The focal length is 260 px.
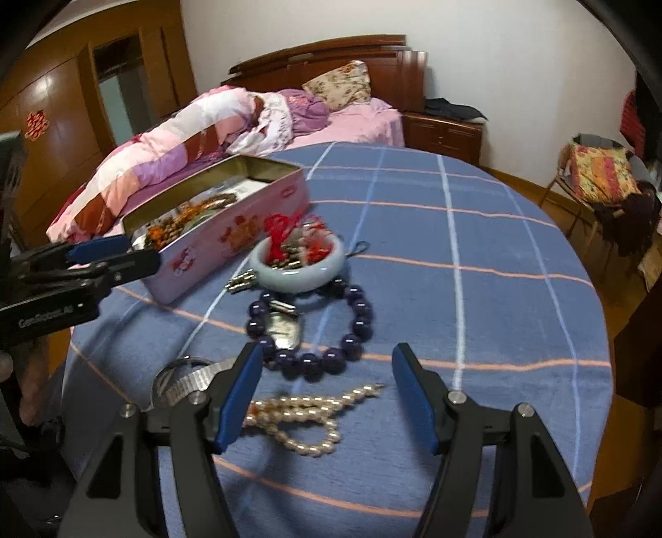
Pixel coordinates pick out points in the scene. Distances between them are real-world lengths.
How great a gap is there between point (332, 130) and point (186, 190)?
3.340ft

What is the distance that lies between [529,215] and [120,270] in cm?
37.2

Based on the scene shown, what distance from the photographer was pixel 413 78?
116.7cm

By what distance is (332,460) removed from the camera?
10.4 centimetres

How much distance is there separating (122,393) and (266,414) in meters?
0.122

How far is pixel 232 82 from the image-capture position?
1.836 m

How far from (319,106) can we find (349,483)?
4.509 feet

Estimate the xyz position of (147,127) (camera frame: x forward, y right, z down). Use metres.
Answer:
(2.111, -2.141, -1.902)

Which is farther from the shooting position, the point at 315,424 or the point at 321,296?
the point at 321,296

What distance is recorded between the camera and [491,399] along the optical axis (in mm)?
109

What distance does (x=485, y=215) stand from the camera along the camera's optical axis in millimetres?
223

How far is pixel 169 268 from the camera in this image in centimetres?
18.4

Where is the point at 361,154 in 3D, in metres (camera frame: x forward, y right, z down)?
(0.358, 0.060, -0.200)

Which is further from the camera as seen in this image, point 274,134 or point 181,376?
point 274,134

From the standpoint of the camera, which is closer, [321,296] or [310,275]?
[310,275]

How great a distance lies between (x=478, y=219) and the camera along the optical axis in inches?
8.73

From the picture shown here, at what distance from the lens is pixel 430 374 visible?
86 mm
